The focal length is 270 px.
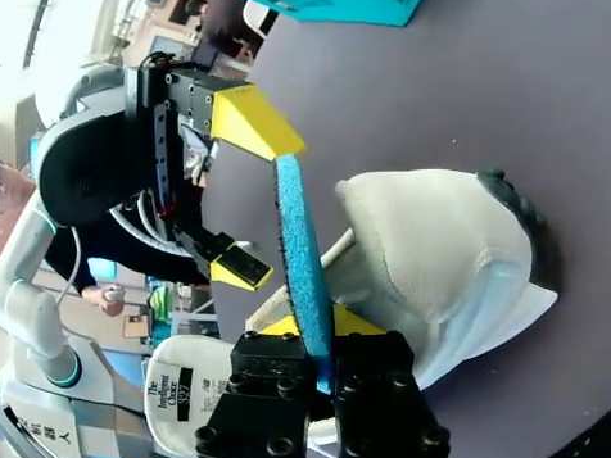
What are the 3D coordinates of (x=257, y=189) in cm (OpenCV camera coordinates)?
(-8.3, -6.8, 45.9)

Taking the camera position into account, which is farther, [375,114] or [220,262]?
[375,114]

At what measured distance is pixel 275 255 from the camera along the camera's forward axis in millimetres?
368

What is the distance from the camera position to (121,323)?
1.799 meters

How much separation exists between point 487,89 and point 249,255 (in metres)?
0.201

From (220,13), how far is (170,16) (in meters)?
5.626

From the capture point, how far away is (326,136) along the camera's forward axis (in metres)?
0.299

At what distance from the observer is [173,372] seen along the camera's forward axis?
125 millimetres

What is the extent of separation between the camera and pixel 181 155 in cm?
16.9

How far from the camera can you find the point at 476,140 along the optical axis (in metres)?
0.147

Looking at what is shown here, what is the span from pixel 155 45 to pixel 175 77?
7626 millimetres

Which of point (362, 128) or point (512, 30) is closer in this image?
point (512, 30)

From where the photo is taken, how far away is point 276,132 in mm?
103

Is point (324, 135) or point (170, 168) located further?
point (324, 135)

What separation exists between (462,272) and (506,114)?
134 millimetres

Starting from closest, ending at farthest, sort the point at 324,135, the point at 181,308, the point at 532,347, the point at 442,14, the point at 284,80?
the point at 532,347 < the point at 442,14 < the point at 324,135 < the point at 284,80 < the point at 181,308

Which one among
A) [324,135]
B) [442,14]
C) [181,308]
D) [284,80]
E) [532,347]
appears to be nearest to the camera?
[532,347]

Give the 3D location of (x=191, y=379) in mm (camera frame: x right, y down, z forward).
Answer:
(-66, 87, 129)

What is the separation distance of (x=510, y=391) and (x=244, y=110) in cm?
20.5

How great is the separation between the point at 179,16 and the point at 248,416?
7.491 metres

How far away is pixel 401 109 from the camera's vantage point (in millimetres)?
207

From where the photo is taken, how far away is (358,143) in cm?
25.1

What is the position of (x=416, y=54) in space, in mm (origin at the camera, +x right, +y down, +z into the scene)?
(100, -158, 193)
